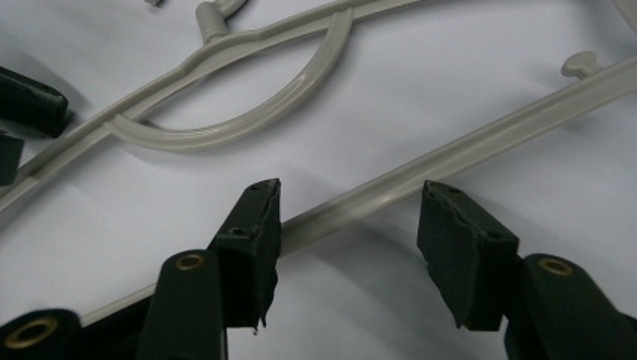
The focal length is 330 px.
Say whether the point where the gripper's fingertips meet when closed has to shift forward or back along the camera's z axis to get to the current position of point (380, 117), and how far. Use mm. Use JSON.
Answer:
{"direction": "forward", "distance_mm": 22}

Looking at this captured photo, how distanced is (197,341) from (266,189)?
0.158 feet

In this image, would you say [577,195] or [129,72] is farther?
[129,72]

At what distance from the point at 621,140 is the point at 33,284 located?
242 millimetres

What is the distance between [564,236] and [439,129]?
2.17 inches

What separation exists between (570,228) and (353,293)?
0.07 metres

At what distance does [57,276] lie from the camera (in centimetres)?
14.3

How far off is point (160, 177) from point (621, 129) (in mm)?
182

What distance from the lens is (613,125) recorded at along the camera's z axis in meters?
0.12

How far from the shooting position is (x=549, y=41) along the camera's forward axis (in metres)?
0.13

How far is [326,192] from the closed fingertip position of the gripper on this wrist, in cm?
1.8

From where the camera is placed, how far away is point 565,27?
0.13m

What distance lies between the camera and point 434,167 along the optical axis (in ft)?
0.28

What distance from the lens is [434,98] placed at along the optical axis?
0.433 ft

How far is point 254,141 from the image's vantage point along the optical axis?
0.14 meters

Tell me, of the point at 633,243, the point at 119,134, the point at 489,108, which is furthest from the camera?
the point at 119,134

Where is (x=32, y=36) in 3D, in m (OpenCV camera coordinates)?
(-0.173, -0.087, 0.197)

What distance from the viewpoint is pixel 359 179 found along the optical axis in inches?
5.03

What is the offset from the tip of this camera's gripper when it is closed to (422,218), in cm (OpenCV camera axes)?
(2.0, 0.4, -2.1)

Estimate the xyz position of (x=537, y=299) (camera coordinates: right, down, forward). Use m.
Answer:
(0.038, 0.021, 0.056)

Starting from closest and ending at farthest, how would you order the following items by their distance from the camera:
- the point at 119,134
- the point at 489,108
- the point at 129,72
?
the point at 489,108 < the point at 119,134 < the point at 129,72

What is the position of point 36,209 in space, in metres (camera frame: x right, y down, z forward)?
(-0.136, 0.014, 0.157)

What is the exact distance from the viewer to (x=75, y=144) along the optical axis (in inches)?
6.24

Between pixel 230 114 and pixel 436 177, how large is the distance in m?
0.10

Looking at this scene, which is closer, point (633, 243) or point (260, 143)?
point (633, 243)

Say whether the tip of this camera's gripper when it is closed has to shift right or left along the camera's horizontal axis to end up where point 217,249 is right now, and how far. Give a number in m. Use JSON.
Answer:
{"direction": "left", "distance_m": 0.030}

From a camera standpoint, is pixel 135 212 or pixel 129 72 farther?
pixel 129 72
